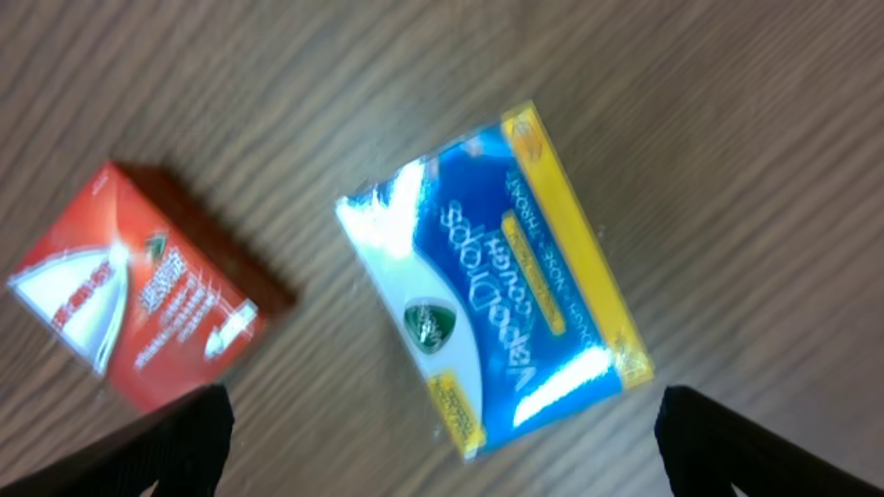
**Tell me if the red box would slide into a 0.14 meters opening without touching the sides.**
Yes.

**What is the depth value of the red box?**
0.173 meters.

